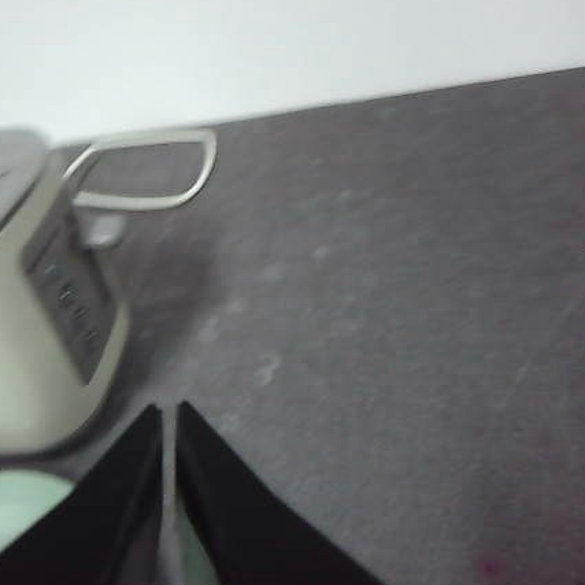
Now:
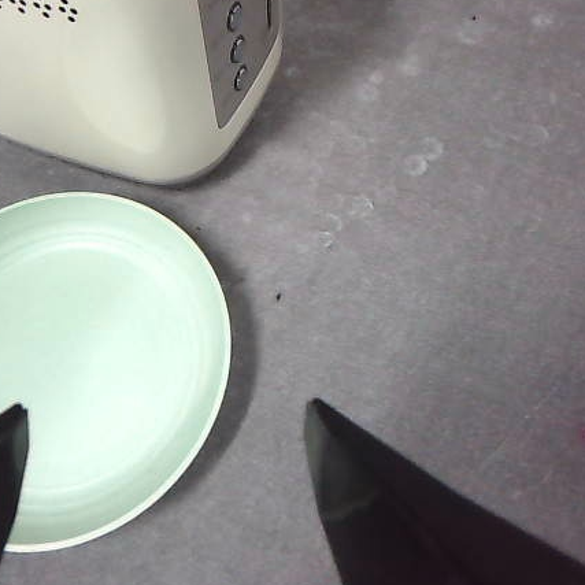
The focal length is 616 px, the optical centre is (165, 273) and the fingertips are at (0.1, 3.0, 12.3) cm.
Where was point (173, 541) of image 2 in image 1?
out of view
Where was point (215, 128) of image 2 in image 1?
[79, 387]
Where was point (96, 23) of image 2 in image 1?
out of view
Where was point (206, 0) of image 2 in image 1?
[37, 284]
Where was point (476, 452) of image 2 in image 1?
out of view
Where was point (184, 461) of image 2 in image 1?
out of view
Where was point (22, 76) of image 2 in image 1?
out of view
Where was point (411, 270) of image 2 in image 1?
[286, 464]
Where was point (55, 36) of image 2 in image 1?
out of view
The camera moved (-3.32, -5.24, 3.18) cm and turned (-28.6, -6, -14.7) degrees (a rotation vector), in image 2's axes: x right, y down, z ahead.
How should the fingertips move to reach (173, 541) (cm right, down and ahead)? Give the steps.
Same point in image 1: out of view, so can't triangulate
Depth by eye ≈ 30.4 cm
Right of the camera = (x - centre x) × depth / focal length = (173 - 165) × 30.4 / 616 = 0.4 cm
Down from the camera = (y - centre y) × depth / focal length = (541 - 273) × 30.4 / 616 = 13.2 cm
Offset = (right, down, depth) - fingertips = (0.4, 13.2, 30.4) - (0.1, 3.0, 12.3) = (0.3, 10.2, 18.1) cm
If I closed now, would that point be between the fingertips? no
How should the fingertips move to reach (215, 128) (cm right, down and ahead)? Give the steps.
Same point in image 1: (79, 387)
Lens distortion: small
Without the rotation = (79, 387) rotated by (28.6, 6, 14.7) degrees = (157, 57)
Parallax in y = 57 - 128 = -71 px
Pixels from centre = 57 - 273 = -216 px
Depth = (focal length × move down - pixels from centre × move ahead) / parallax = (616 × (-5.24) - (-216) × 3.18) / (-71) = (-3227.84 - (-686.88)) / (-71) = -2540.96 / (-71) = 35.8 cm
Right of the camera = (x - centre x) × depth / focal length = (215 - 165) × 35.8 / 616 = 2.9 cm
Down from the camera = (y - centre y) × depth / focal length = (128 - 273) × 35.8 / 616 = -8.4 cm
Offset = (right, down, depth) - fingertips = (2.9, -8.4, 35.8) - (0.1, 3.0, 12.3) = (2.8, -11.4, 23.5) cm
If I closed now, would that point be between the fingertips? no
